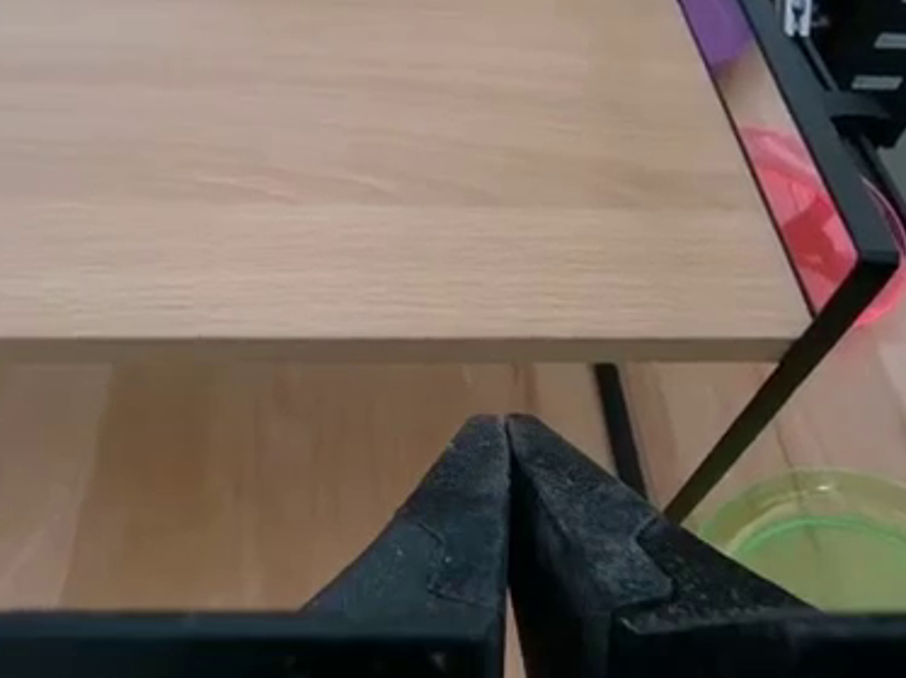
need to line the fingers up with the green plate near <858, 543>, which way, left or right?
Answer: Right
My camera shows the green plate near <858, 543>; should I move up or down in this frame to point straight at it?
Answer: Down
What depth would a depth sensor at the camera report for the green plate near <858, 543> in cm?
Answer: 33.7 centimetres
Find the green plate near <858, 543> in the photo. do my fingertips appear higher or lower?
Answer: Higher
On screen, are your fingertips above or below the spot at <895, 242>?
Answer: Below
